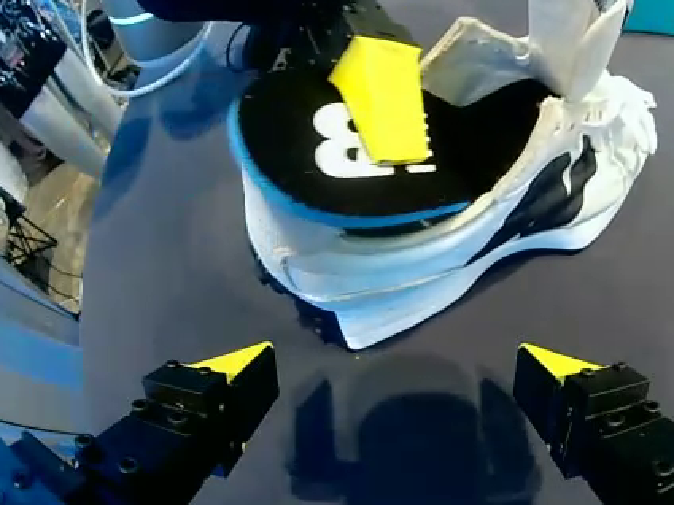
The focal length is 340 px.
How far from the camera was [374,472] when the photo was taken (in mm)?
156

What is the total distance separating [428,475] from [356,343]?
8.6 cm

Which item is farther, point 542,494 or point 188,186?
point 188,186

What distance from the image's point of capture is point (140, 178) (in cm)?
29.5

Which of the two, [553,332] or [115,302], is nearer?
[553,332]

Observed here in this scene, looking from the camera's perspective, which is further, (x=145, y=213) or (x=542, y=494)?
(x=145, y=213)

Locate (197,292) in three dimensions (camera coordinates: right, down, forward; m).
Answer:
(-0.101, 0.030, 0.225)

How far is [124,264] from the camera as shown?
0.253m

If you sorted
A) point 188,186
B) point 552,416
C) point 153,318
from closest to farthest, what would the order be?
point 552,416 < point 153,318 < point 188,186

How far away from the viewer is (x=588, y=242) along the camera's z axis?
0.557ft

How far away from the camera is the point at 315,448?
168mm

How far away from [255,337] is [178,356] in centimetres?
6.3

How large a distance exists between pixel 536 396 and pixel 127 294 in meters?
0.283

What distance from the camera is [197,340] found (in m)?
0.210

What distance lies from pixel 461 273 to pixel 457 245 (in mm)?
48

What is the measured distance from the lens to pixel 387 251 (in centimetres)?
11.8

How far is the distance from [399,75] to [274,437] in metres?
0.196

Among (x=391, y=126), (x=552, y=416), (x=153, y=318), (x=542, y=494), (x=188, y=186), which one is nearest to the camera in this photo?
(x=552, y=416)

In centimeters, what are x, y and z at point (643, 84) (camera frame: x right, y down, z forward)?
(33.2, -18.6, 21.7)

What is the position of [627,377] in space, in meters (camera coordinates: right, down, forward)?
(0.071, 0.035, 0.057)

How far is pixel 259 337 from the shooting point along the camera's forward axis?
202 millimetres

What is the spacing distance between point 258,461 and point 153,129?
1.134 feet

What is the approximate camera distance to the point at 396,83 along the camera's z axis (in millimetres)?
105
